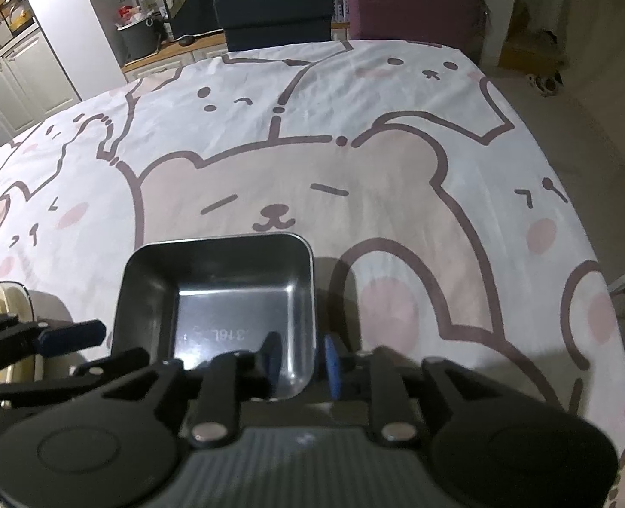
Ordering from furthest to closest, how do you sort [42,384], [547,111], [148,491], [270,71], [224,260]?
[547,111], [270,71], [224,260], [42,384], [148,491]

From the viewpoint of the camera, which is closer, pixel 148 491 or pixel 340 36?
pixel 148 491

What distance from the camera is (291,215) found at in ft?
0.902

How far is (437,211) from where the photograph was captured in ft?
0.874

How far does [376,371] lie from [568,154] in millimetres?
1995

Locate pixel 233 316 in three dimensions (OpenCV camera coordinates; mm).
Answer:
(-54, 42, 211)

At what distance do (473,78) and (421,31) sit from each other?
1498mm

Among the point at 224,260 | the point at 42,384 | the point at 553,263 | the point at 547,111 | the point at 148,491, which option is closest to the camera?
the point at 148,491

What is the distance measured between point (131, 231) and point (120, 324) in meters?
0.143

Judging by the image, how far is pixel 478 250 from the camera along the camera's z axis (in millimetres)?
244

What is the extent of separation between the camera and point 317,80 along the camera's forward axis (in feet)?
1.238

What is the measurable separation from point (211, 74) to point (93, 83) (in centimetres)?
208.9

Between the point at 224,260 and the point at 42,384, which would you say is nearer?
the point at 42,384

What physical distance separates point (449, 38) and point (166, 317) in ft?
6.727

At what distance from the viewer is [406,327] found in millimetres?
220

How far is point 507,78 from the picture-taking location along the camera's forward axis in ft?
5.528

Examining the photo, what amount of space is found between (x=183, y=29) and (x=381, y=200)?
82.37 inches

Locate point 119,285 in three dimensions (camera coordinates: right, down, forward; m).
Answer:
(-0.177, 0.028, 0.255)

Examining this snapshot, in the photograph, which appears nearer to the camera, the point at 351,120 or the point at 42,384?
the point at 42,384

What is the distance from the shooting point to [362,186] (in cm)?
28.5

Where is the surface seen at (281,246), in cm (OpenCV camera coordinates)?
(-1.9, -0.4, 19.5)

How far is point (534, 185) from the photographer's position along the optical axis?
0.901 feet

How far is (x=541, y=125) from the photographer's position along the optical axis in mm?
1433
